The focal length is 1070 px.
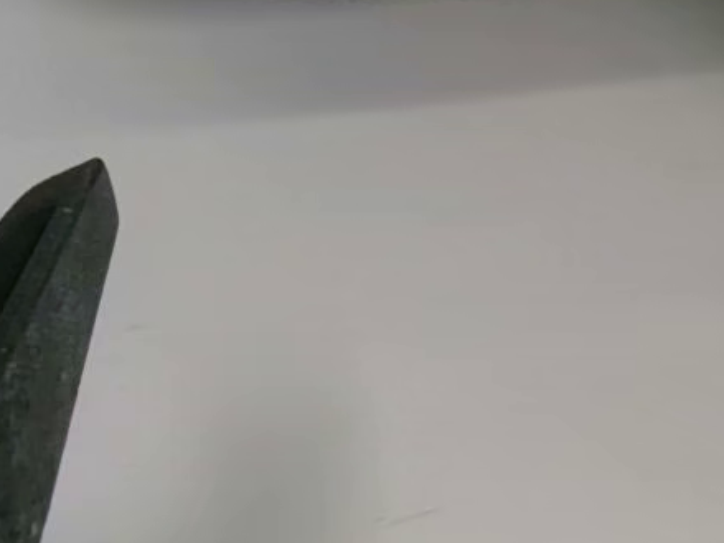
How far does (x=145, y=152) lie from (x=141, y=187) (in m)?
0.012

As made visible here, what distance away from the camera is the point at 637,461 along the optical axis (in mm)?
265

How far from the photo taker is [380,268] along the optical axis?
0.964 feet

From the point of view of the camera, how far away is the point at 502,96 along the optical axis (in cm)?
32.3

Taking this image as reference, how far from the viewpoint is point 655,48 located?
0.332 m

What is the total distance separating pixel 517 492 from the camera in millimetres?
262

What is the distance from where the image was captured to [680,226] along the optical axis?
0.298 m

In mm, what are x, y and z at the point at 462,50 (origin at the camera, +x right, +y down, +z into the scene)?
(32, -70, 332)

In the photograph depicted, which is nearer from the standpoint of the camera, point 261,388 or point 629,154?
point 261,388

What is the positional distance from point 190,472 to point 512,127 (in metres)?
0.137

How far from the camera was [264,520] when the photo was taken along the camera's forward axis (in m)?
0.260

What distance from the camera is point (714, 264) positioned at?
11.53 inches

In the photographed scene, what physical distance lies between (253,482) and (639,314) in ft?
0.364

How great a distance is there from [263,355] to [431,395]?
4.5 cm

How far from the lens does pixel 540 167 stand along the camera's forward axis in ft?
1.016

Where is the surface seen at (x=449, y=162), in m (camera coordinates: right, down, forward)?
(0.026, -0.032, 0.311)

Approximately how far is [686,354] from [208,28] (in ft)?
0.581

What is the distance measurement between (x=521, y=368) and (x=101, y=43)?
167mm

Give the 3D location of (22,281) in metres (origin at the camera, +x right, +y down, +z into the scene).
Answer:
(-0.030, 0.001, 0.097)

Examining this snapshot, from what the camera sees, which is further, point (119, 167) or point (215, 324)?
point (119, 167)
